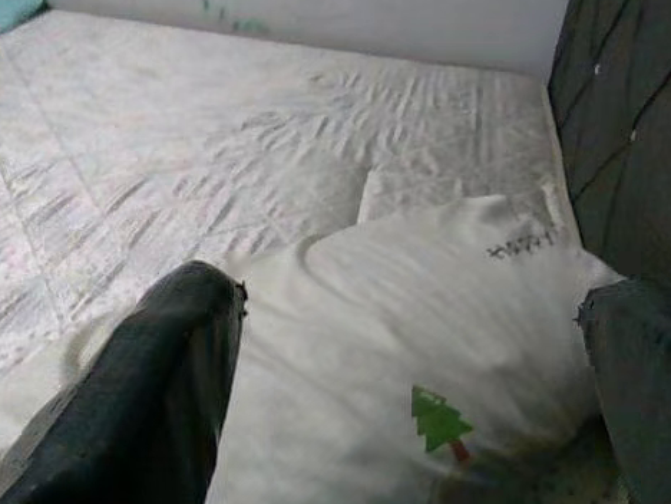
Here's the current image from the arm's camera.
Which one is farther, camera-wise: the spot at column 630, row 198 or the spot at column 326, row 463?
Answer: spot at column 630, row 198
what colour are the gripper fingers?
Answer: black / dark grey
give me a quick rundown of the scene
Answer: The camera looks over a pale, wrinkled mattress with a white pillow close to the gripper, and the pillow has a small tree print and some dark marks on it. A dark padded-looking panel with diagonal lines stands on the right, and a pale wall runs along the back. A bit of teal material shows in the top left corner.
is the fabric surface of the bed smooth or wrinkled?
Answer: wrinkled in places
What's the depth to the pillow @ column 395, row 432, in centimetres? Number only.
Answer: 37.6
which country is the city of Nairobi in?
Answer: Kenya
